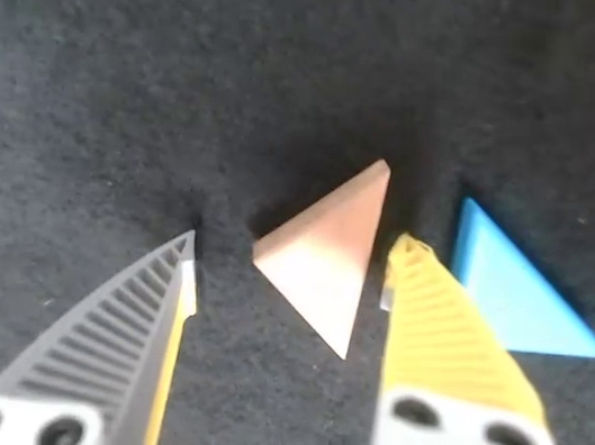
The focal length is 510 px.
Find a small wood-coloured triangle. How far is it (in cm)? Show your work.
Pixel: (324, 257)
Endpoints: (266, 235), (368, 260)
Size in pixels = √((368 - 266)² + (260 - 235)²) = 105 px
True size ≈ 2.3 cm
Depth = focal length · true size / size in pixels = 510 · 2.3 / 105 = 11.2 cm
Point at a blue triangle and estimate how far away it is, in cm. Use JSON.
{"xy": [506, 284], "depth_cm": 11.3}
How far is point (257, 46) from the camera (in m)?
0.10
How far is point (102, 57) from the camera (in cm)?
10.1
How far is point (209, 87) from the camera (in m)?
0.10
